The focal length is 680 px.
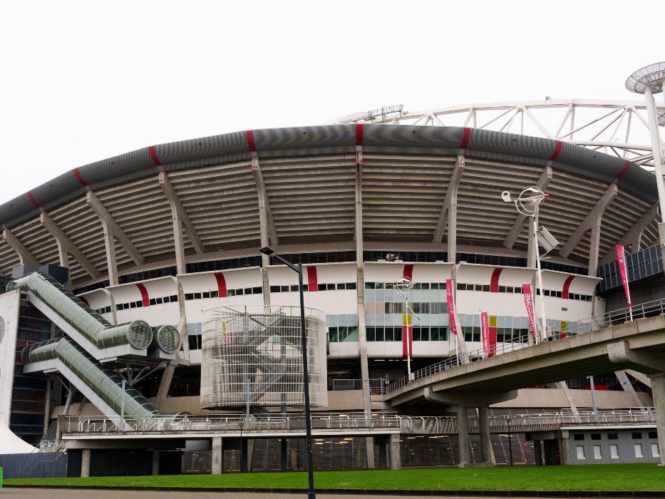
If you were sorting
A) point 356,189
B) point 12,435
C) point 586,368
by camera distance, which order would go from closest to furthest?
point 586,368, point 12,435, point 356,189

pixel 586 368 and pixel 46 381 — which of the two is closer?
pixel 586 368

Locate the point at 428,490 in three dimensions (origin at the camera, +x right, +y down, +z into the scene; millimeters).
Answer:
(2982, 7531, 21295)

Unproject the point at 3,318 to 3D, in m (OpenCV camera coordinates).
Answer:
(-31.00, 6.49, 64.39)

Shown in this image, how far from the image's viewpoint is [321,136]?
53657 mm

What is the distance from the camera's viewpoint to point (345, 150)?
5484 cm

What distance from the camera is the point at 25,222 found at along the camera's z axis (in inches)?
2597

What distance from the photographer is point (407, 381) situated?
56684mm

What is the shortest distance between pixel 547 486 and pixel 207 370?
32.3 meters

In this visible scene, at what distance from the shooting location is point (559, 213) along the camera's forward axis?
205 feet

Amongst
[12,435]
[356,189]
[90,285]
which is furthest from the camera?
[90,285]

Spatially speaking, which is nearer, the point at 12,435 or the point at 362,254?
the point at 12,435

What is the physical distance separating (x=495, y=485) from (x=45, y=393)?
2103 inches

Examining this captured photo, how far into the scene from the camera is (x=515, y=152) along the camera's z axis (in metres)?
56.1

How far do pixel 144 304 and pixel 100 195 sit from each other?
11.2 m

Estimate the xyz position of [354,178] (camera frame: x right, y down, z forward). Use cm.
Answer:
(184, -591, 5681)

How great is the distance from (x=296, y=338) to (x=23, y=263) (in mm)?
35599

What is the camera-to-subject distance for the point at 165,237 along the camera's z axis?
63.6m

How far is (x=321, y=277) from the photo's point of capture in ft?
200

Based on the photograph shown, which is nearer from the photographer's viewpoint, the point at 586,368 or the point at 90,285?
the point at 586,368

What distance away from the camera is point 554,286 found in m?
64.5

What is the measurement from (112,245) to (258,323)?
20840 millimetres

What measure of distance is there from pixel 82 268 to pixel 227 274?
1957 centimetres
